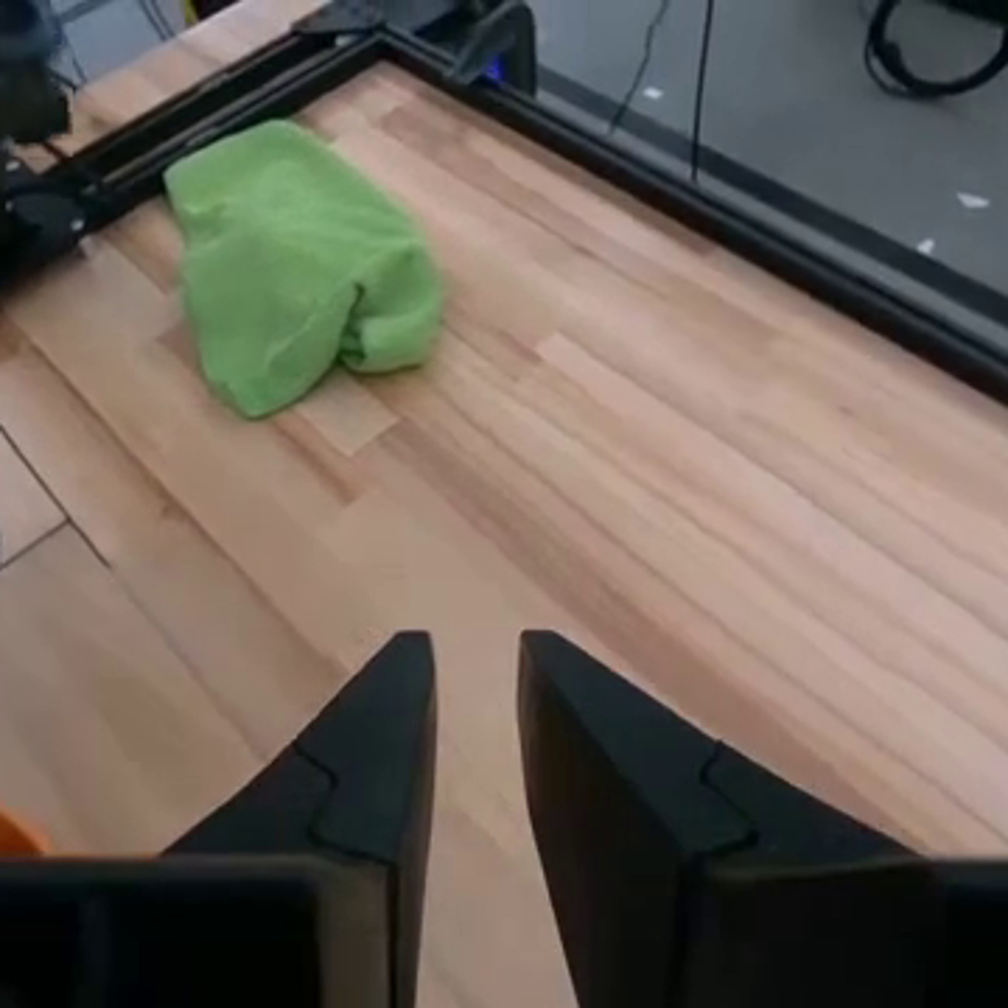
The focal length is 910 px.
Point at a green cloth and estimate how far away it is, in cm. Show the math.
Position in the image: (298, 267)
Edge pixels: (179, 299), (412, 219)
Size in pixels = sqrt((412 - 179)^2 + (299 - 219)^2) = 246 px
Actual size ≈ 16.6 cm
Distance = focal length * actual size / size in pixels = 910 * 16.6 / 246 = 61.4 cm
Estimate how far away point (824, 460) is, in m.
0.518
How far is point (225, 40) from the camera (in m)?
0.819
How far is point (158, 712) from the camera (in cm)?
42.6
